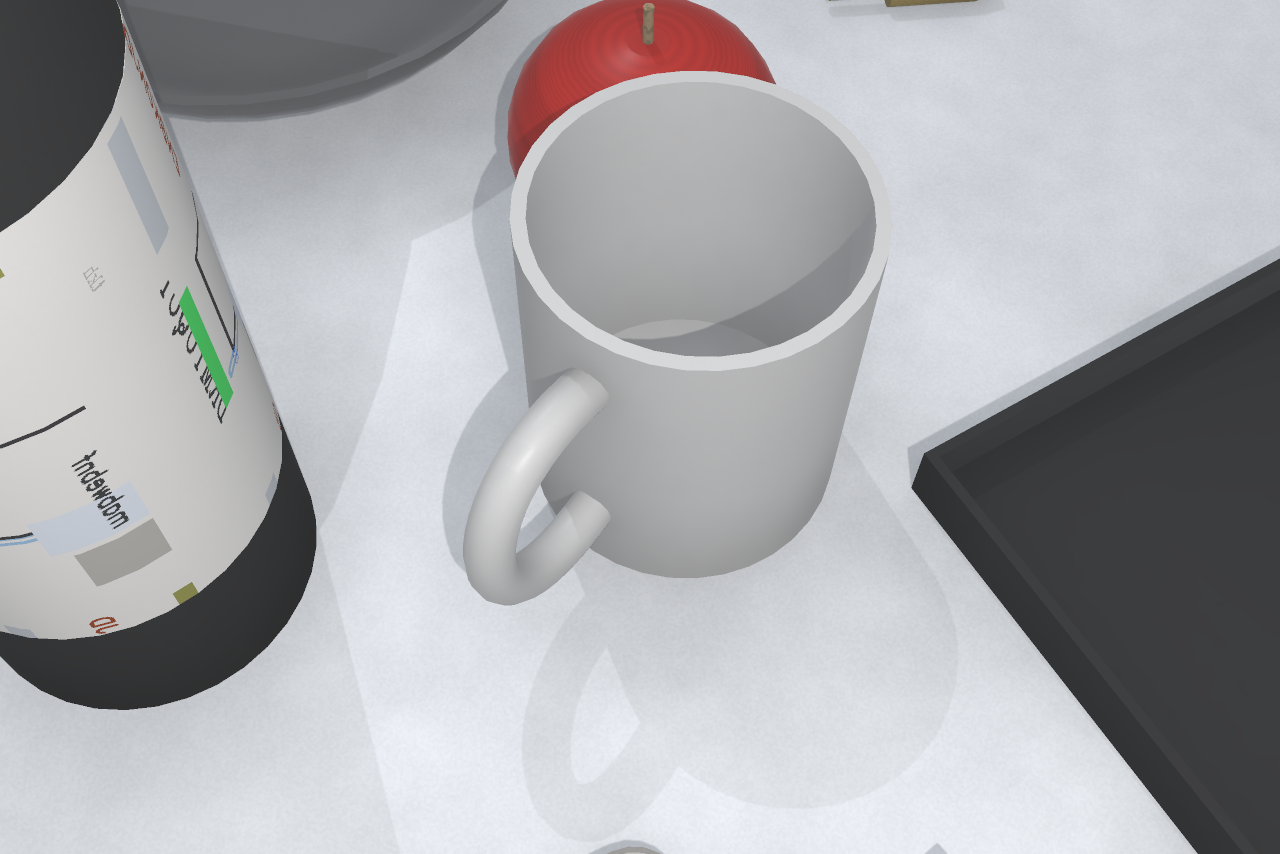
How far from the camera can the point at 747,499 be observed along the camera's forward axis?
0.978 ft

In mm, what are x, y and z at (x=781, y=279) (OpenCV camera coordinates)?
(33, -34, 330)

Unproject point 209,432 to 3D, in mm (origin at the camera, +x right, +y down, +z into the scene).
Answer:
(-76, 1, 254)

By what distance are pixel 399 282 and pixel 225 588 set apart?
0.11 meters

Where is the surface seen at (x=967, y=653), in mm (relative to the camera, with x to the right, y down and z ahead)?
(73, 50, 319)

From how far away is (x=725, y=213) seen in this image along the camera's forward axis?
321 millimetres

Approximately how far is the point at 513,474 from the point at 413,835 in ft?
0.29

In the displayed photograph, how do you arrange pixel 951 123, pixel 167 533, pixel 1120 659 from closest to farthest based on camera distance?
pixel 167 533, pixel 1120 659, pixel 951 123

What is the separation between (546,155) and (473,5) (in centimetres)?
13.8

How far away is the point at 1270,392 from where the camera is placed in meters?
0.35

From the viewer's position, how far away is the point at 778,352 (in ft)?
0.83

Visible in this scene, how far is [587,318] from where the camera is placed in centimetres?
34.2

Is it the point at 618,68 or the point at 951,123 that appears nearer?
the point at 618,68

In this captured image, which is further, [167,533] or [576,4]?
[576,4]

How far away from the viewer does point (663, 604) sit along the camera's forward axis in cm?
32.4

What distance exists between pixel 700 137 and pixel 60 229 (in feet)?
0.47

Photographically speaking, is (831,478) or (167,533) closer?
(167,533)

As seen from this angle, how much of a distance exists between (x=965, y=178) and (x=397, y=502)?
0.18m

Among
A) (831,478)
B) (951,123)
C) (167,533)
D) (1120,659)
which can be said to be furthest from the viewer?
(951,123)

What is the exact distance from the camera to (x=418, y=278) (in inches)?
14.53

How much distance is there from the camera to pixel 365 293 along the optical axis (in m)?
0.37

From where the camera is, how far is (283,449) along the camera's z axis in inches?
11.78

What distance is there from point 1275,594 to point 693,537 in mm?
133
